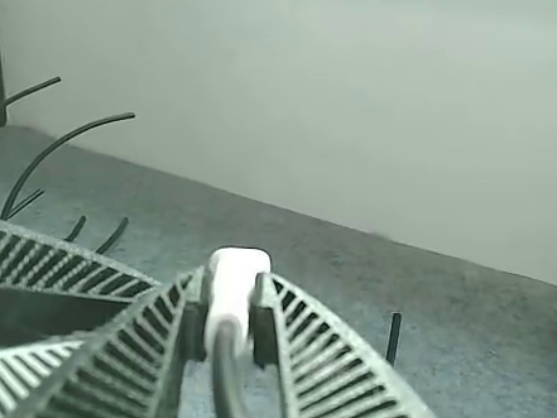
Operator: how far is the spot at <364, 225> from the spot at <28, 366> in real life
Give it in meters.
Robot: 0.44
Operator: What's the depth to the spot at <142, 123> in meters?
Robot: 0.63
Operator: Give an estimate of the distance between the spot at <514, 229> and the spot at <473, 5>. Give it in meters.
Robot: 0.18
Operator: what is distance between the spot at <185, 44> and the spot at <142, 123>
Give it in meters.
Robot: 0.11
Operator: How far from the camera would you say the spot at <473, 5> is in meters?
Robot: 0.41
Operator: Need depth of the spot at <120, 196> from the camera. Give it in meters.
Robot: 0.55
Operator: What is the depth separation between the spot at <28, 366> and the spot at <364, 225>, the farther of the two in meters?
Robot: 0.42
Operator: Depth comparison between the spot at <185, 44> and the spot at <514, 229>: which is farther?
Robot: spot at <185, 44>
